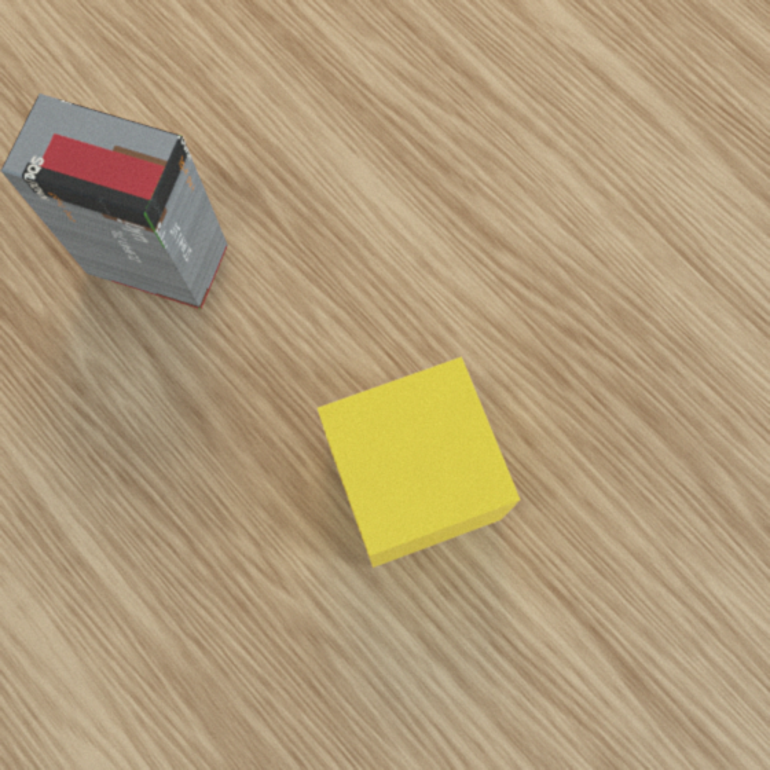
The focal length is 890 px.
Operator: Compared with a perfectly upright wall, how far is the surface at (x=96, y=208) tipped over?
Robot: 0°
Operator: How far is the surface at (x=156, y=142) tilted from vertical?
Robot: 90°
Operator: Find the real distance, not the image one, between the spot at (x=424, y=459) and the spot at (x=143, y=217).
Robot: 4.4 inches
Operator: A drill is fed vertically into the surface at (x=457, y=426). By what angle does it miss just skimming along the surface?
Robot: 90°
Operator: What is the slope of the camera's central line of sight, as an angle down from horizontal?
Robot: 74°
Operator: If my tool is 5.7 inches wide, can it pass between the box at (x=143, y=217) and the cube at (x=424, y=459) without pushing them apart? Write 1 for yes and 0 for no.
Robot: 0
